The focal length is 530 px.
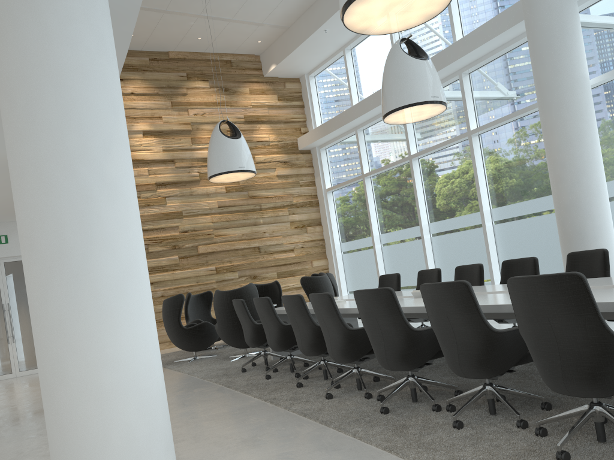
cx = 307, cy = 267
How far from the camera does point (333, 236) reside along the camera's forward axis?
43.6 ft

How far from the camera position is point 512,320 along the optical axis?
19.0ft

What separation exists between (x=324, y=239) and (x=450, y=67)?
5.54 m

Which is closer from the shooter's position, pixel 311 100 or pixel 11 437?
pixel 11 437

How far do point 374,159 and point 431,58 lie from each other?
2.93m

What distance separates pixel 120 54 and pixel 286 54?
8604 mm

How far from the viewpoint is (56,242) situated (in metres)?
2.77

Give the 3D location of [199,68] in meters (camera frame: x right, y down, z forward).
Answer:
(-2.51, -4.66, 12.49)

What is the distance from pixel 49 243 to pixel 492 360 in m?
2.67

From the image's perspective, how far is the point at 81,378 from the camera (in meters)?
2.75

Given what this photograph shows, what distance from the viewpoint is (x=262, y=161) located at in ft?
42.4

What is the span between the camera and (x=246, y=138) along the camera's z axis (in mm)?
12801

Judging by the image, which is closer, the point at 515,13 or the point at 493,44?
the point at 515,13

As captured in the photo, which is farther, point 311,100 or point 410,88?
point 311,100

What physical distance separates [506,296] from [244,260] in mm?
8917

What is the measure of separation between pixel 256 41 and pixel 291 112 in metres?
1.87

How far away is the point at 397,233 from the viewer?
1149cm

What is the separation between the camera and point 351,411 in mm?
4269

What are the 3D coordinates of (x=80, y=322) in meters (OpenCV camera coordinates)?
(-1.18, 0.29, 2.76)

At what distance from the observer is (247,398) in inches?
213

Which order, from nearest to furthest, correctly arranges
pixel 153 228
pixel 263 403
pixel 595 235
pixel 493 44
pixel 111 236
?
pixel 111 236
pixel 263 403
pixel 595 235
pixel 493 44
pixel 153 228

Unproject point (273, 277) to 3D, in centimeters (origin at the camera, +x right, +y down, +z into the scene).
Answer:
(-81, 25, 1287)

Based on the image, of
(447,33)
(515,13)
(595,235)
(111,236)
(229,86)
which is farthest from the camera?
(229,86)
